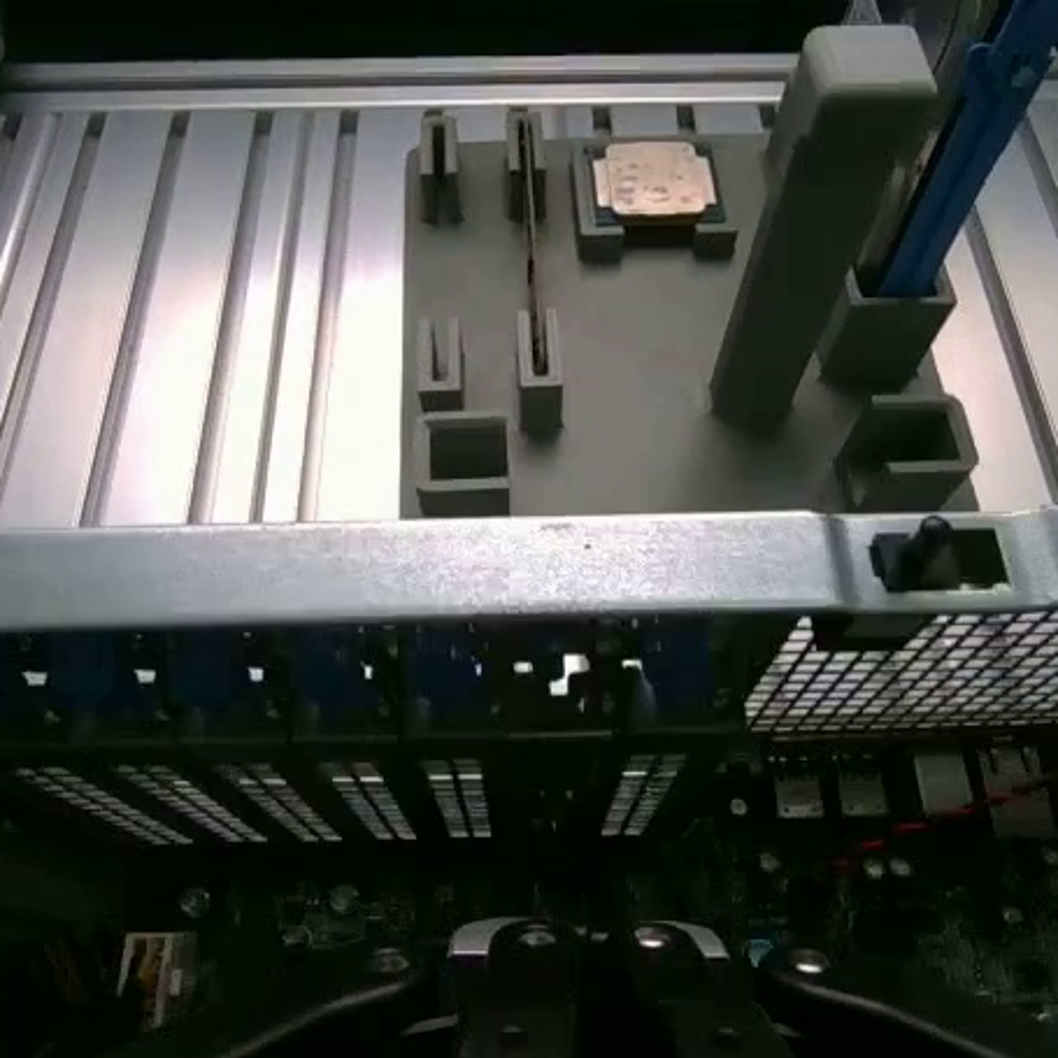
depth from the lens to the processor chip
15.4 in

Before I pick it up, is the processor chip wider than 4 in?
No

